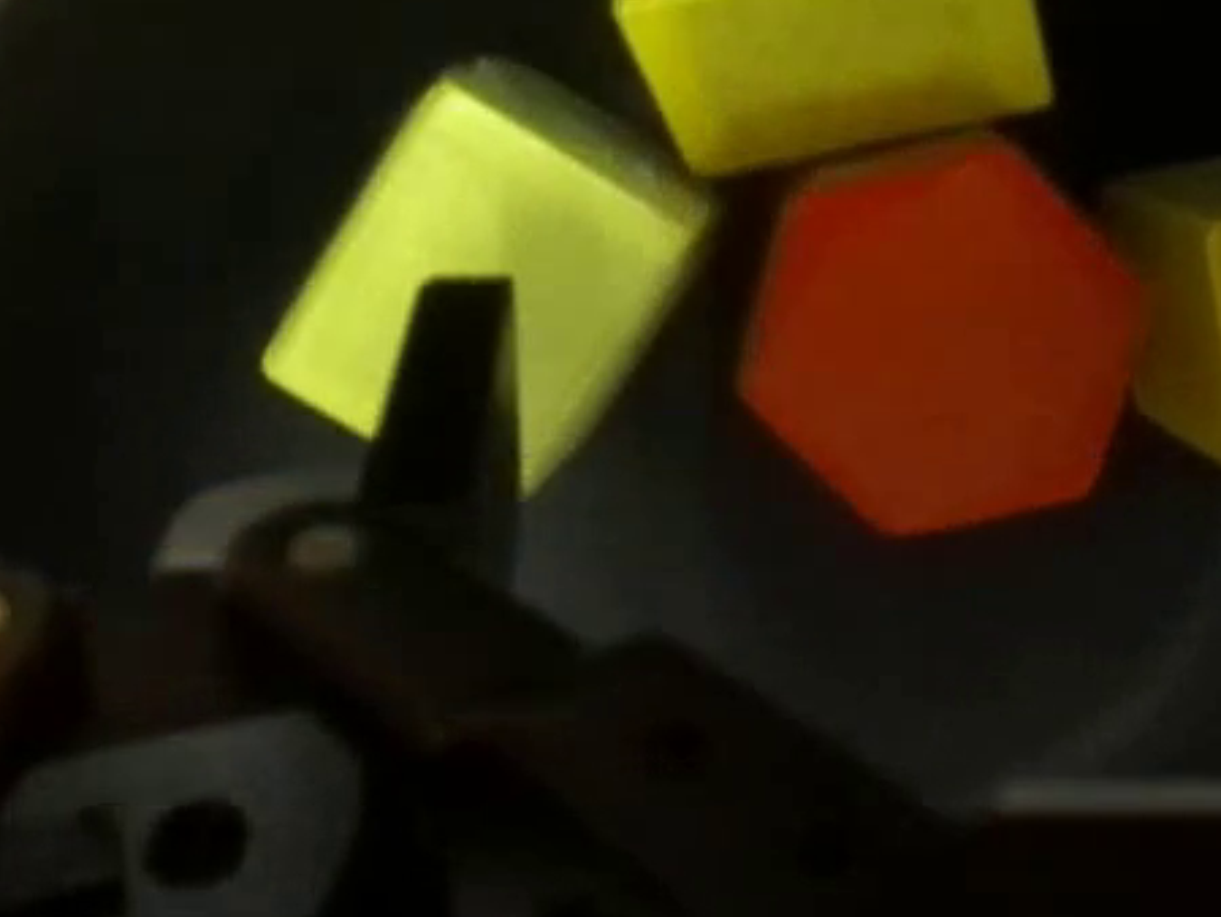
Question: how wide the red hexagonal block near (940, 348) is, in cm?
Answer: 4.0 cm

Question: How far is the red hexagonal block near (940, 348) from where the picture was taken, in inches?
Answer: 7.2 in

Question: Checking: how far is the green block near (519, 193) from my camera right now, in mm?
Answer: 183 mm

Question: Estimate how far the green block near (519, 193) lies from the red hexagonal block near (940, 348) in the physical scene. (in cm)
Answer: 4.1 cm

